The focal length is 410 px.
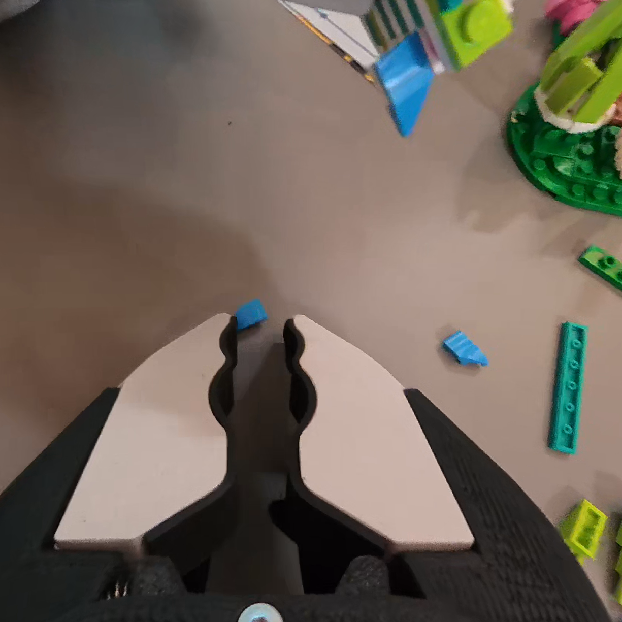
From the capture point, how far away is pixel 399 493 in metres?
0.071

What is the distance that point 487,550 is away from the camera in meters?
0.063

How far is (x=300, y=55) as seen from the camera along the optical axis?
192 mm

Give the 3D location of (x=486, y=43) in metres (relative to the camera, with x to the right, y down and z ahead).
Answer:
(0.026, -0.041, 0.071)

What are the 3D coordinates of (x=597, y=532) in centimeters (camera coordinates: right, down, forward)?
(9.2, 7.3, 13.9)

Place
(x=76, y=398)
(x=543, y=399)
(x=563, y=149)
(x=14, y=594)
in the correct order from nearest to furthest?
(x=14, y=594) → (x=76, y=398) → (x=543, y=399) → (x=563, y=149)

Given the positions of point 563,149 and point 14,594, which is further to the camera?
point 563,149

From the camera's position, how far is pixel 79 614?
0.045m

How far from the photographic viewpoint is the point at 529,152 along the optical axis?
185 millimetres

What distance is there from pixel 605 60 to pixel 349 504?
0.172m

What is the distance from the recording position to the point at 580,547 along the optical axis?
0.443ft

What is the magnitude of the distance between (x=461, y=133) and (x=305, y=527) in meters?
0.176

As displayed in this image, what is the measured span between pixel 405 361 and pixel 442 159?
0.088 meters

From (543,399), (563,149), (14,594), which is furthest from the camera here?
(563,149)

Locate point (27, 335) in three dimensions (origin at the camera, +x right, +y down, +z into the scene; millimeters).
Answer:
(-104, 9, 138)

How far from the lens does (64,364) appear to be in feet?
0.449

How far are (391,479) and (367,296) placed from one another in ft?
0.311

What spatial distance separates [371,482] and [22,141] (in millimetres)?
186

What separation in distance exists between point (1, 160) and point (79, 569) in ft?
0.560

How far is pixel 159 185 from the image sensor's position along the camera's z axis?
0.537ft

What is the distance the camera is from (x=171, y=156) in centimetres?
16.8

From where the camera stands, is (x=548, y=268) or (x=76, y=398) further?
(x=548, y=268)
